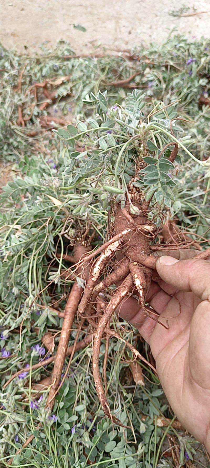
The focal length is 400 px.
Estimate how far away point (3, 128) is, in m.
0.423
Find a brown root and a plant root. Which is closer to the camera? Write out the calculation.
Brown root: at (98, 341), depth ≈ 25.5 cm
Plant root: at (66, 330), depth ≈ 30.5 cm
Depths: 25.5 < 30.5
Answer: brown root
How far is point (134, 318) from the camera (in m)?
0.288
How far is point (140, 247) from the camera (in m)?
0.265
